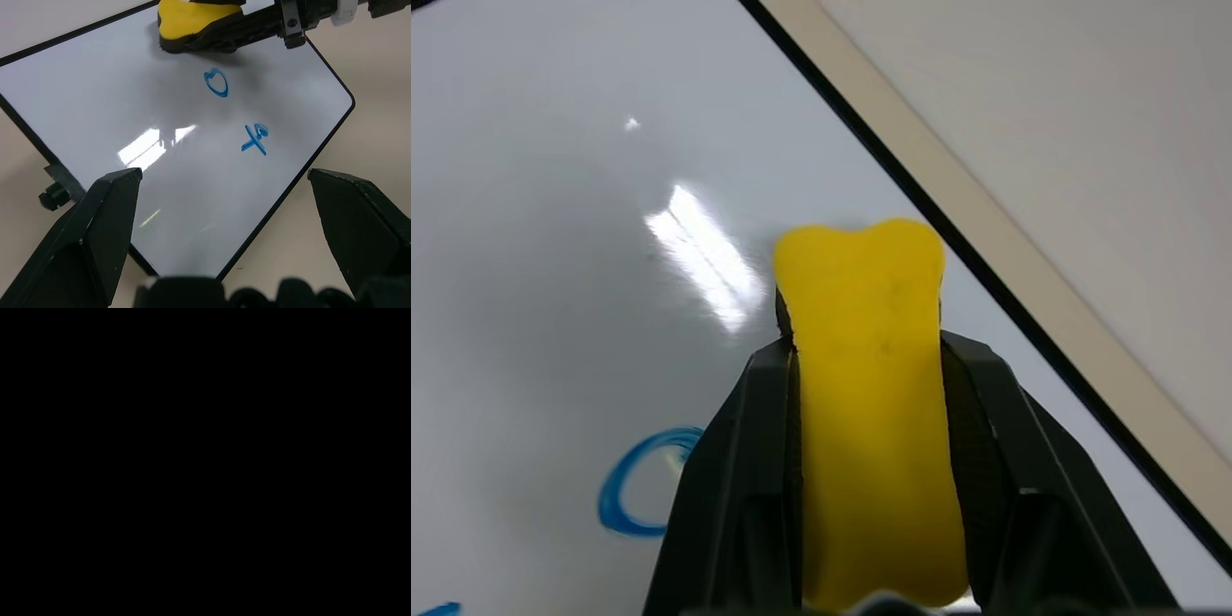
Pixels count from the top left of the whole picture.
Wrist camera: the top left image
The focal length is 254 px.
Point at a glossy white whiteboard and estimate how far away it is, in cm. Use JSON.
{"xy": [115, 102], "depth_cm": 16.1}
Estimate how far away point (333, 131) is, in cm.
25.7
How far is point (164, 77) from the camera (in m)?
0.18
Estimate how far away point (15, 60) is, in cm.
14.0
